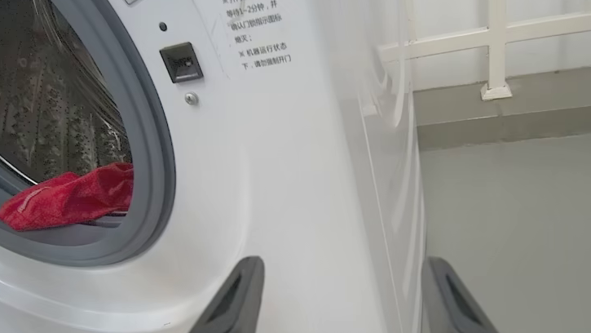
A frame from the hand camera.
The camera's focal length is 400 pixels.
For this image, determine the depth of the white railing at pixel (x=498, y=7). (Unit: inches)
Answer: 34.7 inches
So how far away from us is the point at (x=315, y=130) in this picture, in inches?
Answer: 9.2 inches
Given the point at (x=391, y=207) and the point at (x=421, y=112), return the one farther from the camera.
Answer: the point at (x=421, y=112)
